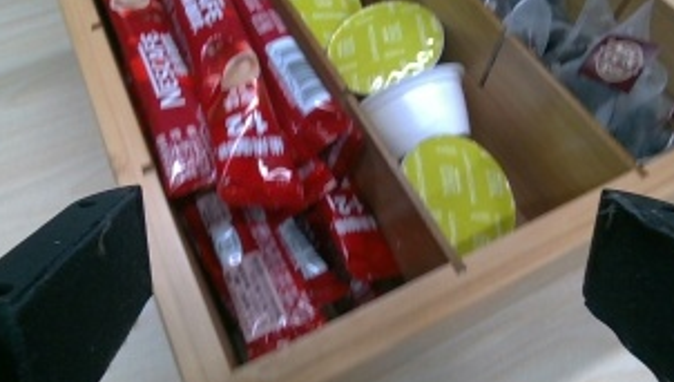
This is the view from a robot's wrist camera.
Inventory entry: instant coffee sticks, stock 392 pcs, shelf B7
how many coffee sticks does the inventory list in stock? 392 pcs
Estimate how far from the lens the open wooden tea box seen at (521,240) is. 138 millimeters
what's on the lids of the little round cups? The yellow-green lids have a repeating pattern of small pale print.
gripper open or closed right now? Open, jaws wide apart
Less than 40 millimeters from the camera: is that where the spot at (30,363) is? No
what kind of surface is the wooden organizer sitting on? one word Table
What's the range from the camera to the spot at (340,242)? 170 millimeters
